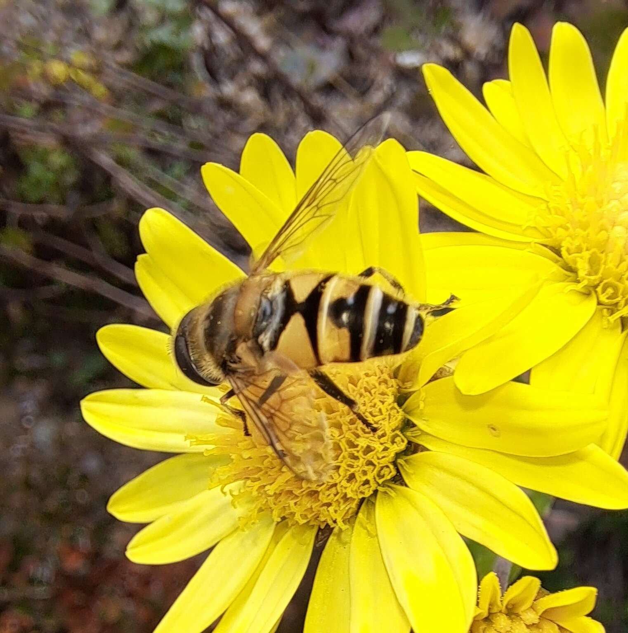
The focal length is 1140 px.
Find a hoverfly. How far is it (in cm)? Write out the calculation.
Position in the image: (298, 325)
Edge pixels: (257, 429), (381, 115)
Size in pixels = √((381 - 257)² + (429 - 115)²) = 338 px
Actual size ≈ 1.7 cm
Depth = focal length · actual size / size in pixels = 1140 · 1.7 / 338 = 5.7 cm
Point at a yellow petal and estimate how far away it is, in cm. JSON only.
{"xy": [508, 417], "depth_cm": 5.5}
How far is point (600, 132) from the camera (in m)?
0.065
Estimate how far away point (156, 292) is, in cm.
6.8
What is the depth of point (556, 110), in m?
0.065
